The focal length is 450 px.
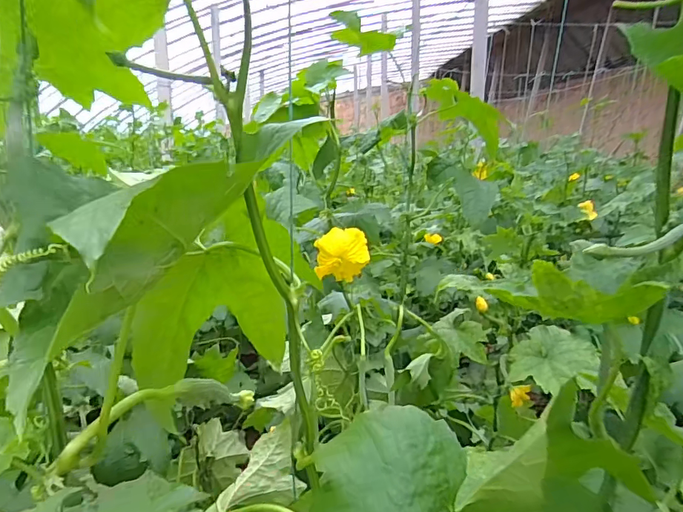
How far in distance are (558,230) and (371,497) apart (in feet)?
5.598

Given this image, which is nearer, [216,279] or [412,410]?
[412,410]

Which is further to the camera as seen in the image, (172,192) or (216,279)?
(216,279)

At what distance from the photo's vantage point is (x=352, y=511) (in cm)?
20.8

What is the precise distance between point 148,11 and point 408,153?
1.948 feet

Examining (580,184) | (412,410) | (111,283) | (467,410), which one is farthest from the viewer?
(580,184)

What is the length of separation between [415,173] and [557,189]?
1.249m

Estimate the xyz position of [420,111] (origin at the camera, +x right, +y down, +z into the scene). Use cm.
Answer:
(14.1, -26.0, 80.1)

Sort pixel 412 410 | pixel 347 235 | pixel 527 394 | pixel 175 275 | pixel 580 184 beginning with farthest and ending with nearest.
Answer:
1. pixel 580 184
2. pixel 527 394
3. pixel 347 235
4. pixel 175 275
5. pixel 412 410

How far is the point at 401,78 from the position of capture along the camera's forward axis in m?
0.771

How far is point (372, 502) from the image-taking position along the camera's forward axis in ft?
0.689

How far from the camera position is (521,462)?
214 millimetres

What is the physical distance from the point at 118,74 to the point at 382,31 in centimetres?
54.0

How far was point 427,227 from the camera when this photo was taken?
1907mm

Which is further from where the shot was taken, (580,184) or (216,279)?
(580,184)

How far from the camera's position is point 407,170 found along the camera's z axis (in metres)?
0.846

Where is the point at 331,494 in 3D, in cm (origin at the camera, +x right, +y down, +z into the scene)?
(-0.5, 11.5, 21.6)

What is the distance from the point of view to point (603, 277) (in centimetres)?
28.7

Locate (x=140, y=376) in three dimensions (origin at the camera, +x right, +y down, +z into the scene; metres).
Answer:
(-0.162, 0.097, 0.361)

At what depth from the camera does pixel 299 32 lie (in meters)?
0.749

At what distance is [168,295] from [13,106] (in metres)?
0.166

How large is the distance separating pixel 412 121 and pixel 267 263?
0.587 metres

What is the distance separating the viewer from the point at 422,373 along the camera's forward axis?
776 millimetres
